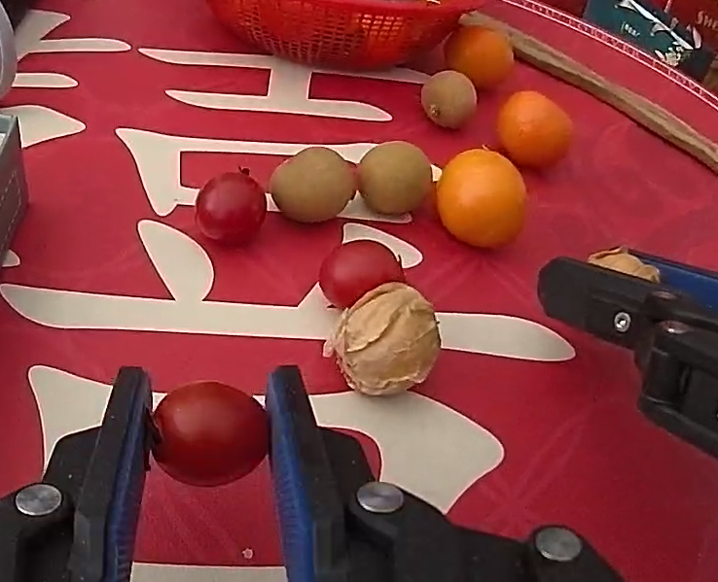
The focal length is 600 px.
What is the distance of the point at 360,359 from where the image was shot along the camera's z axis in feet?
0.519

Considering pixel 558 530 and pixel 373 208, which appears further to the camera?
pixel 373 208

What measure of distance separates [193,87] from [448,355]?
0.163 meters

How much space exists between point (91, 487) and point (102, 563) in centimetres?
1.4

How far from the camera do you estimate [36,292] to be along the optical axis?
163 millimetres

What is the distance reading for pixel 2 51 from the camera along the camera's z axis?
0.192m

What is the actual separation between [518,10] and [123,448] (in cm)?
42.8

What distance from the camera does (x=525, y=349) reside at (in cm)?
19.6

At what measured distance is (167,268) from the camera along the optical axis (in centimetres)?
18.2

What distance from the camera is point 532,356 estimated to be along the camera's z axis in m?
0.194

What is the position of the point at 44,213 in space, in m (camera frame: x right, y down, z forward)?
(-0.108, -0.026, 0.184)

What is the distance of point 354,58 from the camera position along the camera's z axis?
0.892 ft

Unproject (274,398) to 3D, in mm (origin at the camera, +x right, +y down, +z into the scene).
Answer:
(-15, 20, 110)

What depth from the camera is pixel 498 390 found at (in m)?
0.183

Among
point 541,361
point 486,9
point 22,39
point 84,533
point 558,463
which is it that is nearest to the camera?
point 84,533

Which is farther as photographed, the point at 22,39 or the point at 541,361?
the point at 22,39

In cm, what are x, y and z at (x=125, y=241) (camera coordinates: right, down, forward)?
(-7.6, -1.6, 18.5)

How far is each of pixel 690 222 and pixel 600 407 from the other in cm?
14.3

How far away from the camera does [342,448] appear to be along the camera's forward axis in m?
0.097

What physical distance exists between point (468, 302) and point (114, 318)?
0.379ft

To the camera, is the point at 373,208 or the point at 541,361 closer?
the point at 541,361

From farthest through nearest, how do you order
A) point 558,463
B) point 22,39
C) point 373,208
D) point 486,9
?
point 486,9 > point 22,39 > point 373,208 > point 558,463

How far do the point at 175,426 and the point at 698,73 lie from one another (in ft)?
4.525
